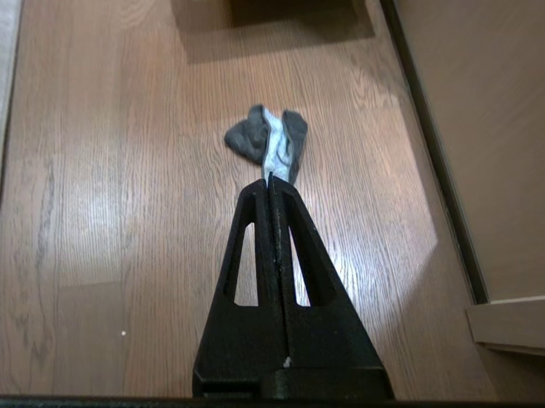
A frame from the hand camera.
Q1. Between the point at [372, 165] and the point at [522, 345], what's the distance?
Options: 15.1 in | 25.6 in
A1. 15.1 in

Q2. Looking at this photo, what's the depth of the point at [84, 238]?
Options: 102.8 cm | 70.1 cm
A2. 70.1 cm

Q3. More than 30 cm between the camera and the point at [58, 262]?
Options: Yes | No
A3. Yes

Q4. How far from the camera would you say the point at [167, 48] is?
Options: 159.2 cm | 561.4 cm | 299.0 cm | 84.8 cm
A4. 84.8 cm

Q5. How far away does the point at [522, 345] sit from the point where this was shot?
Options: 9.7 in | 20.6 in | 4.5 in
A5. 20.6 in

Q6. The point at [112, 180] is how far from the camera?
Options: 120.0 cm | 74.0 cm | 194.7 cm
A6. 74.0 cm

